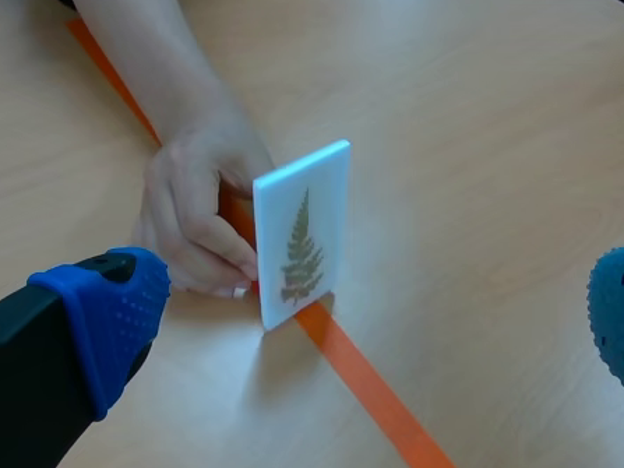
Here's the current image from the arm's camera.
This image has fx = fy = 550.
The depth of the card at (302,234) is 28.6 cm.
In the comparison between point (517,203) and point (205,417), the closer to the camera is point (205,417).
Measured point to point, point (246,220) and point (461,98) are 23.6 cm apart.
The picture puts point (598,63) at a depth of 54.3 cm.
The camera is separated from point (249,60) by 48.6 cm.
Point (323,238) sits 30.1 cm from the camera.
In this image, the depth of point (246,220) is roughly 37.1 cm.
